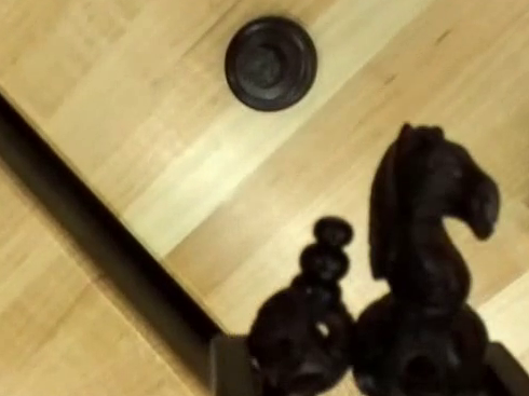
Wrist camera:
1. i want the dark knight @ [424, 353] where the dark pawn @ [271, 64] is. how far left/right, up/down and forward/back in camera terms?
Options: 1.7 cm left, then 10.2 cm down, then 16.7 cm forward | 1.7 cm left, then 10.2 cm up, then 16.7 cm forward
1.7 cm left, then 10.2 cm up, then 16.7 cm forward
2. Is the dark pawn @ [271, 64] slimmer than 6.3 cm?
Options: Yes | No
Yes
